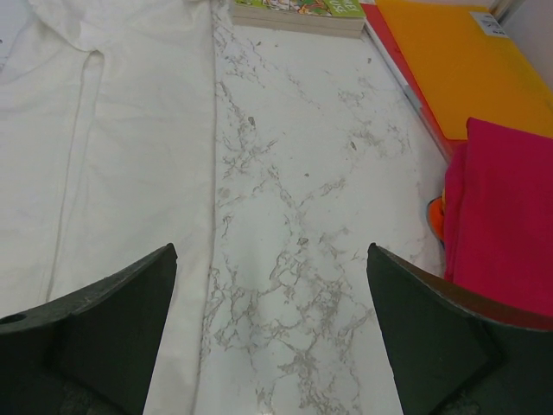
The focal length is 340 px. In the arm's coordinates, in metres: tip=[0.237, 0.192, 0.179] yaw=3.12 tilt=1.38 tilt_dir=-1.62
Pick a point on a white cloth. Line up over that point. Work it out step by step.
White cloth: pixel (108, 129)
Where the gripper would land: (242, 326)
Error right in the picture ≈ -0.153 m
Error up in the picture ≈ 0.196 m
Picture right, in the arm's axes = (cos(yaw), sin(yaw)) = (cos(3.12), sin(3.12)) = (-1.000, 0.022)
Picture up, in the arm's axes = (-sin(yaw), cos(yaw)) = (-0.022, -1.000)
Move = error right × picture right + error up × picture up = -0.153 × (-1.000, 0.022) + 0.196 × (-0.022, -1.000) = (0.149, -0.199) m
New position = tip + move = (0.237, 0.192) + (0.149, -0.199) = (0.386, -0.007) m
Distance to move = √(0.149² + (-0.199)²) = 0.249 m
Lined up before moving (within 0.02 m)? 0.249 ≥ 0.02, so no
